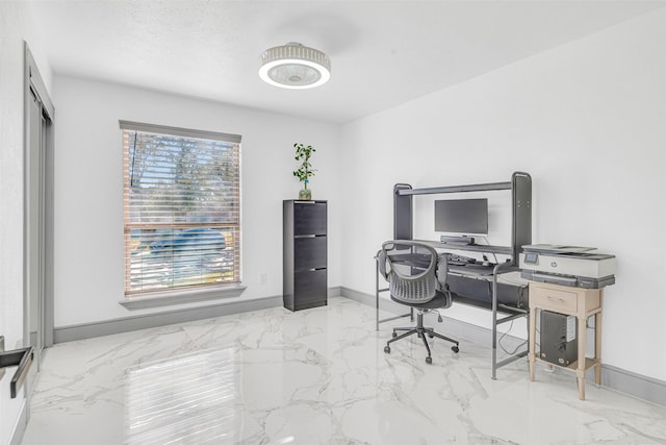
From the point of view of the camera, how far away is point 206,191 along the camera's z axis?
4.20 metres

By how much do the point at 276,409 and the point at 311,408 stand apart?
225 mm

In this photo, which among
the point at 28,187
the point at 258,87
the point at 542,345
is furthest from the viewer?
the point at 258,87

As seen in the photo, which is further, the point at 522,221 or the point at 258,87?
the point at 258,87

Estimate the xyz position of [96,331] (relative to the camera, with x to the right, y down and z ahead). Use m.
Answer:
(-2.33, 1.08, 3.56)

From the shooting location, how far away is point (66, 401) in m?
2.36

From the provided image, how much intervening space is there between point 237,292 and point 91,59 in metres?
2.73

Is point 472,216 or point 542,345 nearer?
point 542,345

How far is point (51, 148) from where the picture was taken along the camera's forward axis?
3.30m

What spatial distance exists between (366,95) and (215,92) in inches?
63.9

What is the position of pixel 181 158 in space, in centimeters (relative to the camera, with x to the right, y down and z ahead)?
(-169, -71, 403)

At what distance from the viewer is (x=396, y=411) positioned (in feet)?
7.47

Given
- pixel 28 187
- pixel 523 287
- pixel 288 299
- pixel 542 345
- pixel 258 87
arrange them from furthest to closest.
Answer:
pixel 288 299
pixel 258 87
pixel 523 287
pixel 542 345
pixel 28 187

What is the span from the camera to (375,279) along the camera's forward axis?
4.68 m

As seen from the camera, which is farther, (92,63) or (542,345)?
(92,63)

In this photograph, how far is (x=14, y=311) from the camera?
1.85 m

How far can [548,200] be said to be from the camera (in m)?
2.92

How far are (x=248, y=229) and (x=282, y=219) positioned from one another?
49 centimetres

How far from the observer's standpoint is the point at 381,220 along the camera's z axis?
461 cm

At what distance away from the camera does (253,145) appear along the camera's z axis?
179 inches

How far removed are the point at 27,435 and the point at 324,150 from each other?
13.6 ft

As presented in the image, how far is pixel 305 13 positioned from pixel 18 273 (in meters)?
2.28

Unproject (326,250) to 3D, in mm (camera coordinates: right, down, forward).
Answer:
(-89, 372, 4777)
